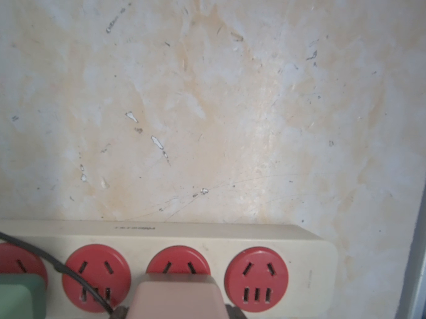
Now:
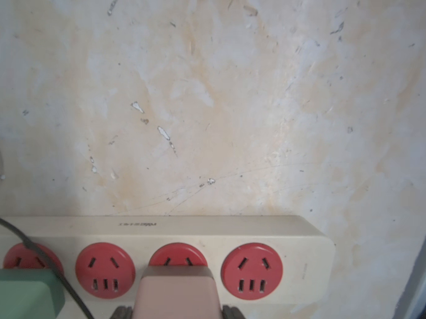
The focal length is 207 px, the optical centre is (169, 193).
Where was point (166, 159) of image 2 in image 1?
[159, 169]
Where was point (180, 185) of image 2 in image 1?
[173, 196]
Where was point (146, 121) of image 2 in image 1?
[140, 131]
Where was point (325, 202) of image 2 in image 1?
[315, 213]
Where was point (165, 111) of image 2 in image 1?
[159, 121]
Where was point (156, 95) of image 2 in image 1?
[151, 106]
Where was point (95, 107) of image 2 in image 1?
[89, 115]
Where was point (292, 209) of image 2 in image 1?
[284, 221]
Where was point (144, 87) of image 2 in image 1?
[139, 98]
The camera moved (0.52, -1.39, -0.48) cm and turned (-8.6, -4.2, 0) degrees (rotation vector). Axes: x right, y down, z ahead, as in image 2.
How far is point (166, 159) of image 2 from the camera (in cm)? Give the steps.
Match in image 1: (159, 169)
Lens distortion: small
Without the rotation = (159, 169) rotated by (8.6, 4.2, 0) degrees = (174, 137)
Shift in y = 137 − 159 = -22 px
Pixels from centre = 137 − 193 = -56 px
Depth = (focal length × move down − pixels from centre × move ahead) ÷ shift = (207 × (-1.39) − (-56) × (-0.48)) ÷ (-22) = (-287.73 − 26.88) ÷ (-22) = -314.61 ÷ (-22) = 14.3 cm
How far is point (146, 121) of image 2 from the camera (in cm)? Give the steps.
Match in image 1: (140, 131)
Lens distortion: small, but non-square pixels can throw off triangulation
Estimated depth ≈ 12.8 cm
